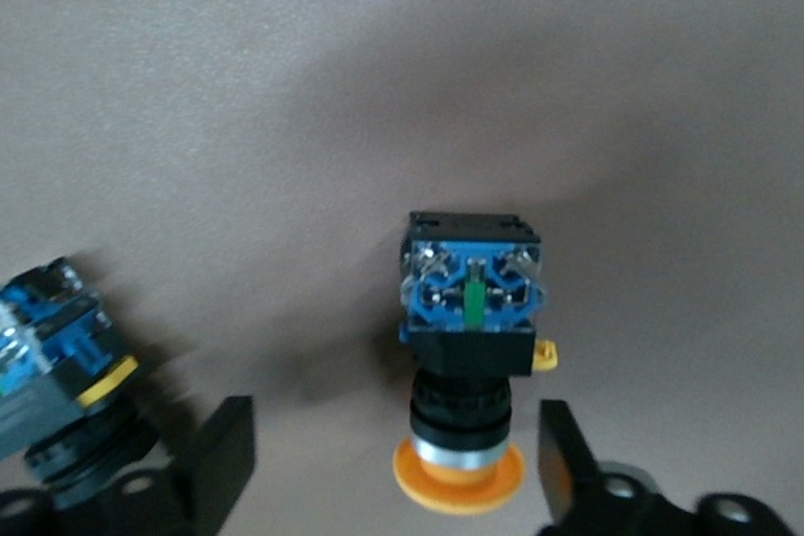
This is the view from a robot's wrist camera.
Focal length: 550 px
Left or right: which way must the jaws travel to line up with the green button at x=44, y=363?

Left

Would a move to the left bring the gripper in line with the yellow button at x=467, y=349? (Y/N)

N

